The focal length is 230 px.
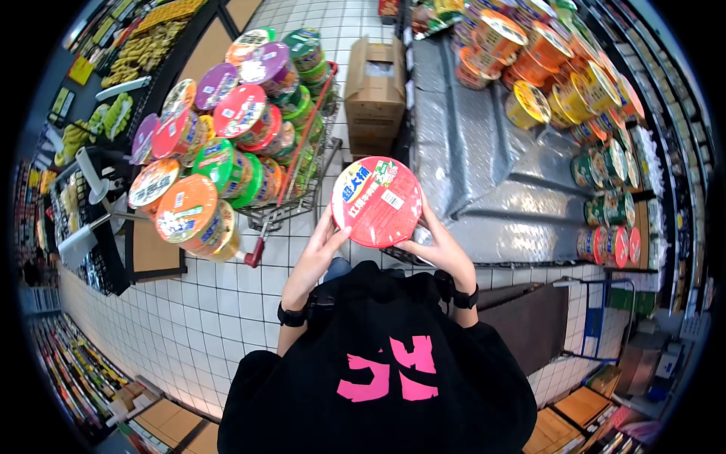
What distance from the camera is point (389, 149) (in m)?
1.173

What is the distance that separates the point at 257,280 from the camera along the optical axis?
1480 millimetres

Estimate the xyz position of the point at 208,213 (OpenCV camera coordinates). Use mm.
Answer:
(-282, -19, 343)

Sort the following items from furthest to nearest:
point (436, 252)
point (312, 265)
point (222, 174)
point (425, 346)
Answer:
1. point (222, 174)
2. point (436, 252)
3. point (312, 265)
4. point (425, 346)

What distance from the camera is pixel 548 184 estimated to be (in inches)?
24.03

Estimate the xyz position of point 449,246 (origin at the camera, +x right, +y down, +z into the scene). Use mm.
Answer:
(130, 36, 357)

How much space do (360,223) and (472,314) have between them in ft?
0.871

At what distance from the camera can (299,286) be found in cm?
32.5

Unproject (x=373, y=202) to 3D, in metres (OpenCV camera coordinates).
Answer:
(0.008, -0.034, 0.378)

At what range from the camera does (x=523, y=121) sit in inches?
22.18

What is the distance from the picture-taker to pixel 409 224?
1.227 feet

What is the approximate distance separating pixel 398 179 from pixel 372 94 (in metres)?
0.517

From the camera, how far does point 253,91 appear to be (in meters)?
0.446

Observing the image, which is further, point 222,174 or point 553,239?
point 553,239

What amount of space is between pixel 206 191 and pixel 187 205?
5.7 cm

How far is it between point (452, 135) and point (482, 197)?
0.213 m

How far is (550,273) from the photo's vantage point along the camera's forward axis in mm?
1556

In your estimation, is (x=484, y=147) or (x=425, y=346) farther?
(x=484, y=147)

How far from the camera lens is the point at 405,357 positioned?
25.4cm

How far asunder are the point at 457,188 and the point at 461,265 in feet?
1.105

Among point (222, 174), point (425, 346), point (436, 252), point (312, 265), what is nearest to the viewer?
point (425, 346)

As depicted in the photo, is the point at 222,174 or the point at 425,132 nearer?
the point at 222,174

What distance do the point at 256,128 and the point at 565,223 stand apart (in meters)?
1.053
